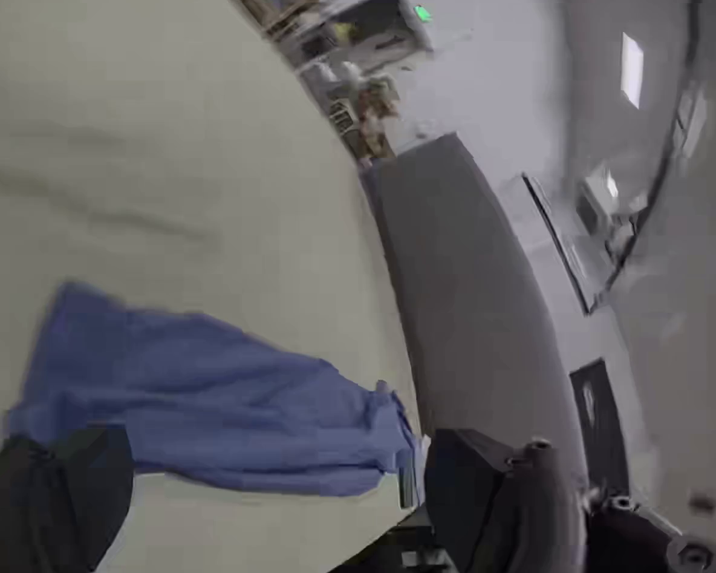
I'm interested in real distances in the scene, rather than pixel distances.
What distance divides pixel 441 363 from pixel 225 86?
100.3cm

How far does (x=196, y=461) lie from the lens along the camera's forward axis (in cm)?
23.0

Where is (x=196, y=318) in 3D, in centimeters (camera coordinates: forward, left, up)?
(29.7, 15.0, -3.1)

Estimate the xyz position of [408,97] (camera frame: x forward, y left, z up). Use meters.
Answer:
(6.068, -1.129, 3.616)

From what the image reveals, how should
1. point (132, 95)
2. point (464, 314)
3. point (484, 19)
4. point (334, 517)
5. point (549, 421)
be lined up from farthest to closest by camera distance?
point (484, 19) → point (464, 314) → point (549, 421) → point (334, 517) → point (132, 95)

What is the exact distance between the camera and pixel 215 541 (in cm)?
22.4

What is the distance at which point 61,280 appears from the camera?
0.549ft

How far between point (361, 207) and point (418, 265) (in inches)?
14.71

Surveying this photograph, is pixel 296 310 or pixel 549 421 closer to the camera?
pixel 296 310

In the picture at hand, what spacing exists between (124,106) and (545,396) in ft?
3.967

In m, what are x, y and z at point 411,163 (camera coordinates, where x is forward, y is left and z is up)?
(1.473, -0.253, 0.539)

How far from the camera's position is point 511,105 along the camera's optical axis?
625.9 cm

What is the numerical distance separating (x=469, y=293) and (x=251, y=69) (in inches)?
38.76

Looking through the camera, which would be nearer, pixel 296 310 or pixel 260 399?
pixel 260 399

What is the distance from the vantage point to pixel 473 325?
1126mm

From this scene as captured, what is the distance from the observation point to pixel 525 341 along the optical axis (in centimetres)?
104.8

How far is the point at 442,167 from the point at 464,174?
0.331 feet

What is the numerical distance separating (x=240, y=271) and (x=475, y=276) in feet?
3.141

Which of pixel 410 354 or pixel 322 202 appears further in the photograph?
pixel 410 354

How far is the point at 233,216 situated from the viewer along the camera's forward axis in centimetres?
43.5

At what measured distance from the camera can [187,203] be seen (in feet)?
1.119

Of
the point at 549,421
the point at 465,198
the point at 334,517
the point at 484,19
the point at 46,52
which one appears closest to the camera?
the point at 46,52

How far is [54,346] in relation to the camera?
14.9 cm
